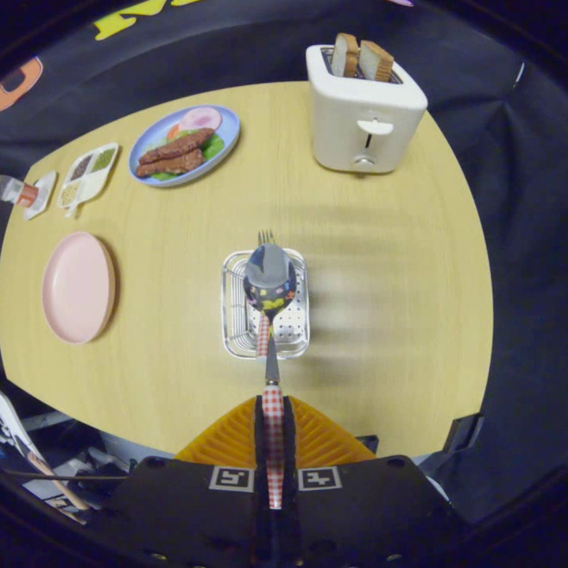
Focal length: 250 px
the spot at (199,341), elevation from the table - 0 millimetres
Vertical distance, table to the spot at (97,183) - 21 millimetres
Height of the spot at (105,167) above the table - 24 millimetres
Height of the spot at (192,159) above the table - 38 millimetres
